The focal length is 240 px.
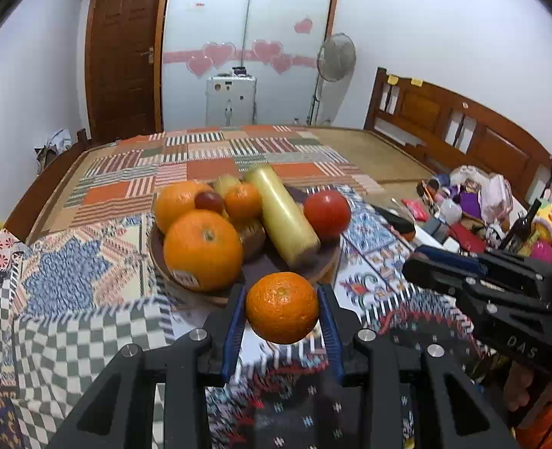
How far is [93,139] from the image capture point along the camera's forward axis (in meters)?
1.95

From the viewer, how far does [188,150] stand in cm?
92.1

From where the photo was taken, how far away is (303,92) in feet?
6.57

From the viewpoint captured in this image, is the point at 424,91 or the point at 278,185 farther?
the point at 424,91

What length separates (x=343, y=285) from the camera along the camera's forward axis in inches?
8.50

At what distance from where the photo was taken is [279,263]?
21.8 centimetres

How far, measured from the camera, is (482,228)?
1.924 feet

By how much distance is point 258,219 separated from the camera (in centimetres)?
21.9

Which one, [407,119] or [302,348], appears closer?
[302,348]

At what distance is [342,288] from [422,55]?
1.59 metres

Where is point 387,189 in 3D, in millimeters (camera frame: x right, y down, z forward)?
(428, -135, 823)

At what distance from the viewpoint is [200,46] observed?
1.46 metres

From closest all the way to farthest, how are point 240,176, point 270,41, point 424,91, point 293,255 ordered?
point 293,255 → point 240,176 → point 424,91 → point 270,41

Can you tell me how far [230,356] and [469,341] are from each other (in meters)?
0.24

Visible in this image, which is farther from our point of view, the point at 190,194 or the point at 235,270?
the point at 190,194

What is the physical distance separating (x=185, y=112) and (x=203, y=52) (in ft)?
1.84

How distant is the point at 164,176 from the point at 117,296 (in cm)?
64.1

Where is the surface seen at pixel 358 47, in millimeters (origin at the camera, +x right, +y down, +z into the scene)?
(657, -1460, 1442)

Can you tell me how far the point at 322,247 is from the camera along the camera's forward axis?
226mm

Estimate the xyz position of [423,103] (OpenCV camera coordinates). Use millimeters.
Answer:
(877, -741, 1070)

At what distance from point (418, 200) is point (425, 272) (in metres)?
0.82

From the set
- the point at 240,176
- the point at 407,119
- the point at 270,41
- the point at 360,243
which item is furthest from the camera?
the point at 270,41

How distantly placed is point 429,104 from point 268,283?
149.2 cm
